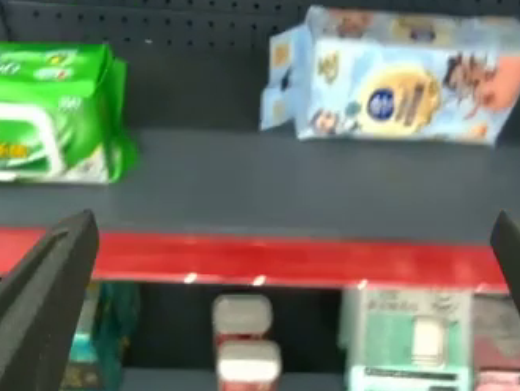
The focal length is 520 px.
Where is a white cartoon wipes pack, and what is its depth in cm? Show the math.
Position in the image: (380, 74)
Endpoints: (398, 137), (405, 14)
Size in pixels = √((405 - 398)² + (137 - 14)²) = 123 px
Real size ≈ 11.1 cm
Depth = focal length × real size / size in pixels = 520 × 11.1 / 123 = 46.9 cm
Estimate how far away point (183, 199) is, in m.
0.441
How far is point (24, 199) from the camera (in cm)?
43.6
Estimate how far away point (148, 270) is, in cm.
42.9
